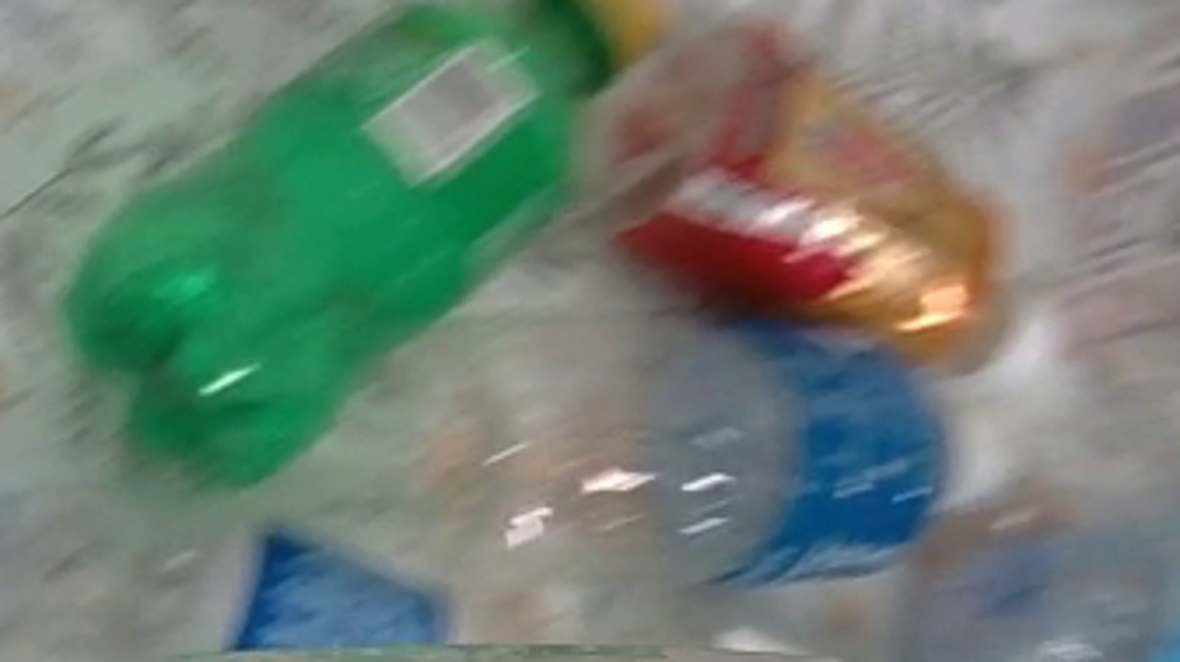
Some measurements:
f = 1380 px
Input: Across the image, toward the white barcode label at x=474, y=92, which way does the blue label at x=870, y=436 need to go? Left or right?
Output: left
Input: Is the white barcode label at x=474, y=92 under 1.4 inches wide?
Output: yes
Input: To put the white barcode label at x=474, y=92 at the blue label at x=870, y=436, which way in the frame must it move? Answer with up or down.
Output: down
